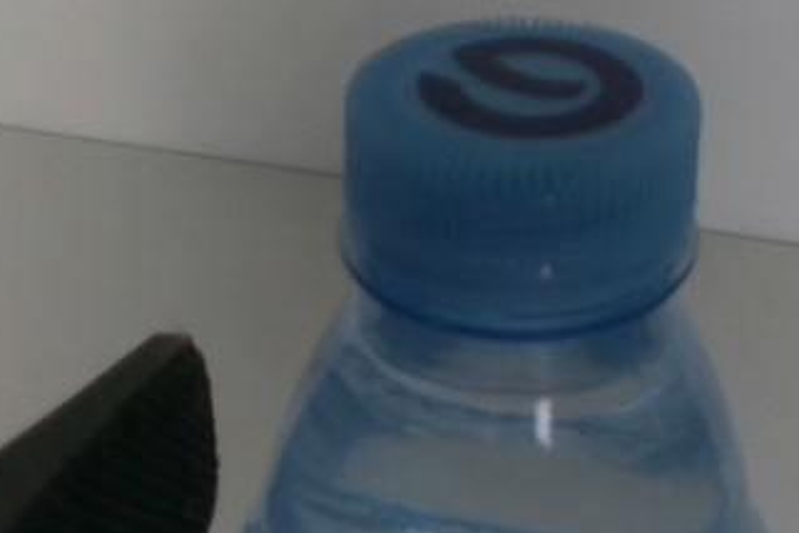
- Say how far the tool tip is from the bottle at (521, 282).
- roughly 21.9 centimetres
